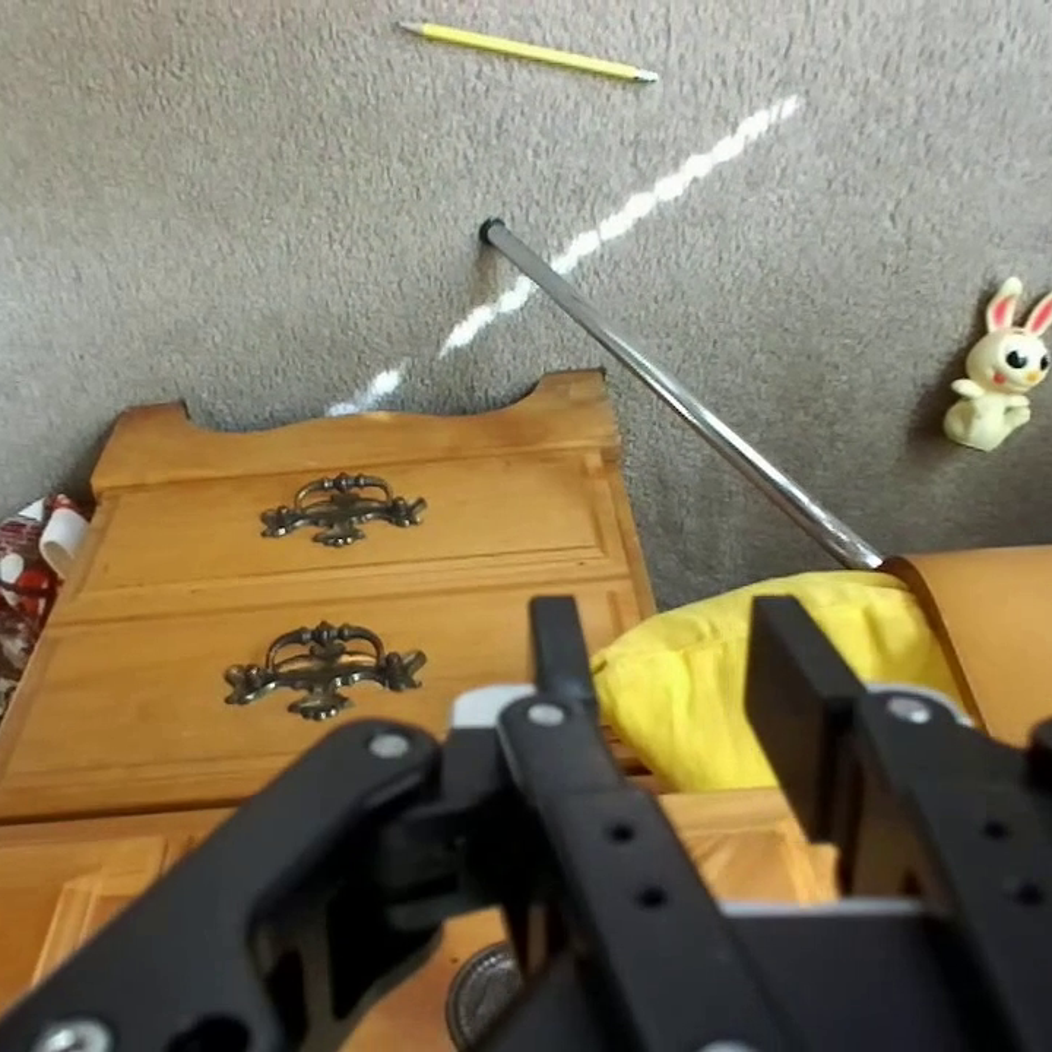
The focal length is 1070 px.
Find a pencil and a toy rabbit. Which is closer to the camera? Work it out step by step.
Pencil: pixel (531, 53), depth: about 64.8 cm
Toy rabbit: pixel (1000, 373), depth: about 77.1 cm
Depths: 64.8 < 77.1
Closer to the camera: pencil
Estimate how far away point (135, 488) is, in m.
0.729
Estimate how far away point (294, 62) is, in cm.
65.2
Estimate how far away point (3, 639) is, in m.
0.887
